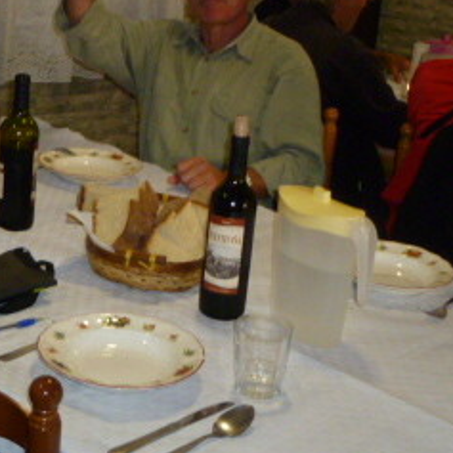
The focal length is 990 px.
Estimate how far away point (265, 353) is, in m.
1.325
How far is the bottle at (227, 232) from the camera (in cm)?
158.9
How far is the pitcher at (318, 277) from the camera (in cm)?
154.8
